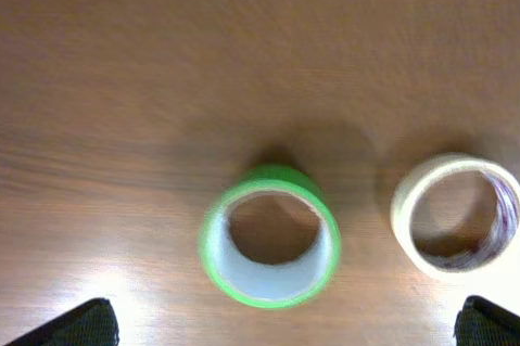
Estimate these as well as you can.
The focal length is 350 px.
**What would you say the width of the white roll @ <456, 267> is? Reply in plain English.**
About 8.9 cm across.

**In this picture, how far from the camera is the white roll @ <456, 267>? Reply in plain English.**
It's about 26.6 cm away.

